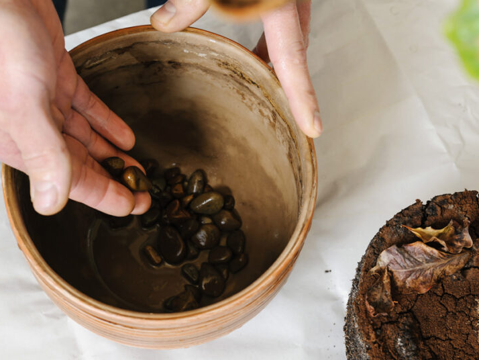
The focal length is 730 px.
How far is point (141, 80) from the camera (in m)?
0.53
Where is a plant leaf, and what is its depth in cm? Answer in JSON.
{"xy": [419, 266], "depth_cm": 43.9}
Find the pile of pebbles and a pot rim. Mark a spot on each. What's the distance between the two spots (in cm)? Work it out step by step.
Pile of pebbles: pixel (186, 228), depth ≈ 55.1 cm
Pot rim: pixel (155, 316), depth ≈ 40.4 cm
Difference across the image ≈ 3.9 cm
Depth difference = 55.1 - 40.4 = 14.7 cm
Straight-line distance = √(difference across the image² + depth difference²) = √(3.9² + 14.7²) = 15.2 cm
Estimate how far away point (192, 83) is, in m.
0.53
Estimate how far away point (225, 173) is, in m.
0.58
